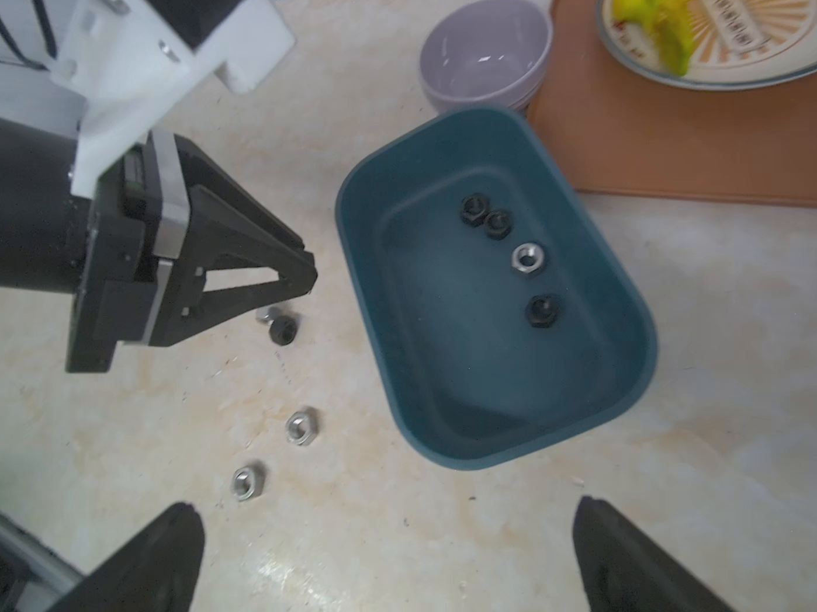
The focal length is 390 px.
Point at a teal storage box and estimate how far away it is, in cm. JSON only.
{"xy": [492, 361], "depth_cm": 29.8}
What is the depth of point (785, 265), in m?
0.259
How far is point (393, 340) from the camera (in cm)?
30.2
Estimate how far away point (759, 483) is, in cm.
22.8
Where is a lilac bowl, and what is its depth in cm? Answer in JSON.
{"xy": [487, 51], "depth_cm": 38.3}
